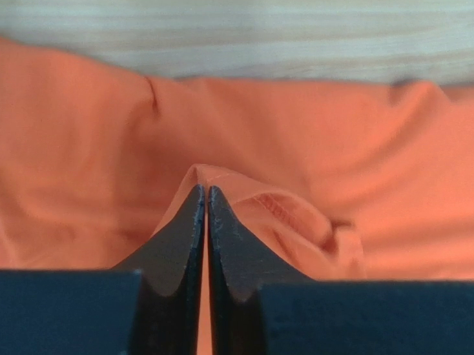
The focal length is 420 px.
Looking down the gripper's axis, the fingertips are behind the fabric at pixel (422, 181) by 6.8 centimetres.
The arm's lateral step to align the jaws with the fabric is 13.2 centimetres right.
